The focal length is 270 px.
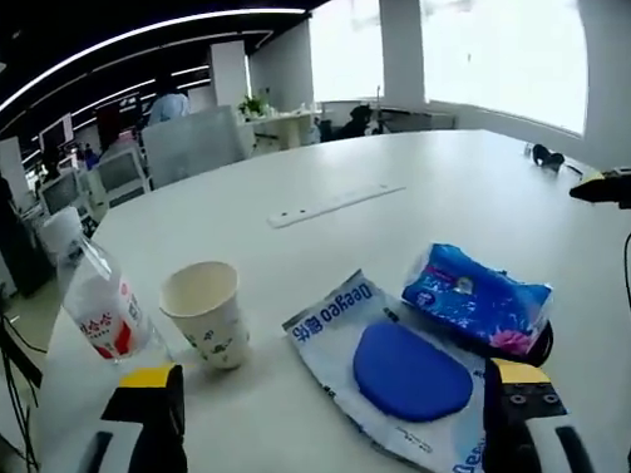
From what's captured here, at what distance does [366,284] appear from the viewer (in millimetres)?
266

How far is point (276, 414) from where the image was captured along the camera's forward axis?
0.172m

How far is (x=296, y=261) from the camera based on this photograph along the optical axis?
0.352 metres

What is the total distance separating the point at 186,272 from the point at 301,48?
511.0 centimetres

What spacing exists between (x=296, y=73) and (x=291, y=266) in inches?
200.66

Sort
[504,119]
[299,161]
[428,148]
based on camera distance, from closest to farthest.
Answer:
[299,161], [428,148], [504,119]

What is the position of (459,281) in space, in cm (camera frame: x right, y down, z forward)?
(13.9, 4.2, 22.7)

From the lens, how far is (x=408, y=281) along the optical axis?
243mm

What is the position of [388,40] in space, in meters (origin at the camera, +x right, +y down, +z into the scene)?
(0.847, -2.413, 2.511)

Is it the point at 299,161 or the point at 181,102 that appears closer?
the point at 299,161

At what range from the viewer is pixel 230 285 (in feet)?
0.692

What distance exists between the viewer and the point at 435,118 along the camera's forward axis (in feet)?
7.008

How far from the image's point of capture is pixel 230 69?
4.642 meters

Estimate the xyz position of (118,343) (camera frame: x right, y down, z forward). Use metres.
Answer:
(-0.150, 0.077, 0.148)

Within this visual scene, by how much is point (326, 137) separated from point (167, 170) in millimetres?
1866

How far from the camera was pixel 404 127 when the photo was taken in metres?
2.465

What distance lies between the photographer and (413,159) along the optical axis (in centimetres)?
76.1

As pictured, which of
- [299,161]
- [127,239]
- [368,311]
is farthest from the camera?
[299,161]

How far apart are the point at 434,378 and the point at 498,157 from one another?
1.003 metres

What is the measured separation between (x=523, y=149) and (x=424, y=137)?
1.926 feet

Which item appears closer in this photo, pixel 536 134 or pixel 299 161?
pixel 299 161

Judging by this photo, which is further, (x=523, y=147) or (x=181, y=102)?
(x=181, y=102)

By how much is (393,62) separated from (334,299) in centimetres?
332.2
